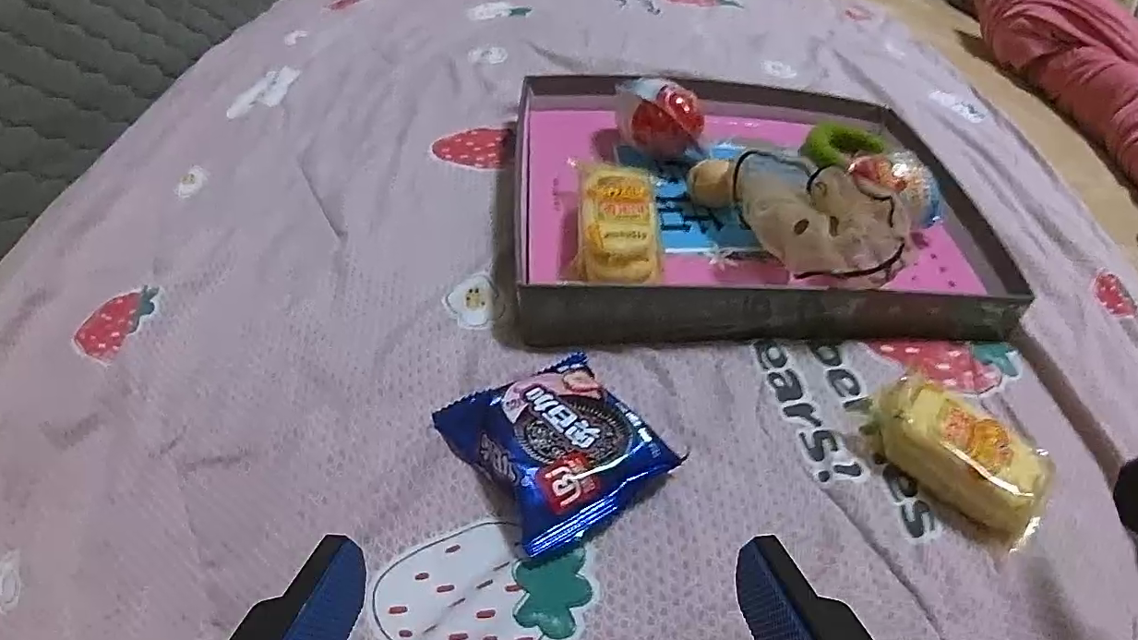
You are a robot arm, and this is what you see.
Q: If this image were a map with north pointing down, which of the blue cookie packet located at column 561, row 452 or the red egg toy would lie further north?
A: the blue cookie packet
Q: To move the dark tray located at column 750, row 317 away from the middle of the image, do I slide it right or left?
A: right
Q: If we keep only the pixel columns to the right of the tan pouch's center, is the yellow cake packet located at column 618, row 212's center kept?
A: no
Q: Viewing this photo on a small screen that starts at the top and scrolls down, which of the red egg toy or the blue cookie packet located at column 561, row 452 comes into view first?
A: the red egg toy
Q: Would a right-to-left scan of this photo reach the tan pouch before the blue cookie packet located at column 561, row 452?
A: yes
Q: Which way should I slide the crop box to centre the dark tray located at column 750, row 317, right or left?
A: right
